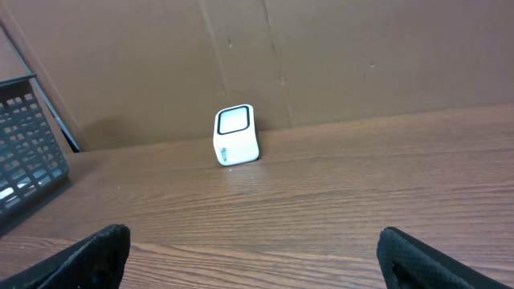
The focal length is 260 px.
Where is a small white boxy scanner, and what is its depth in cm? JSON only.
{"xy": [236, 141], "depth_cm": 53.0}
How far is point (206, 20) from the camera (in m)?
0.59
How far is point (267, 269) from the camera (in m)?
0.30
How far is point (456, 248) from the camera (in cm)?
26.6
